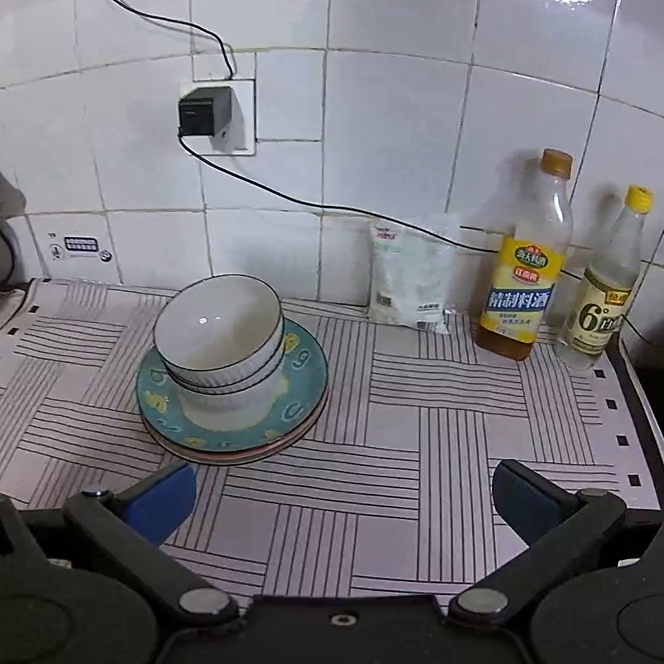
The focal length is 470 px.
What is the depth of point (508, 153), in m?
0.477
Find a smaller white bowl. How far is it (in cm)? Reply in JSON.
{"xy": [217, 333], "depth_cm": 44.0}
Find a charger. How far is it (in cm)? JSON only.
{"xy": [207, 107], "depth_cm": 40.4}
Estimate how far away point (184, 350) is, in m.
0.420
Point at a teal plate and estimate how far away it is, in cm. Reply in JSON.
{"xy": [305, 364], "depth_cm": 50.2}
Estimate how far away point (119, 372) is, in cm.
52.1
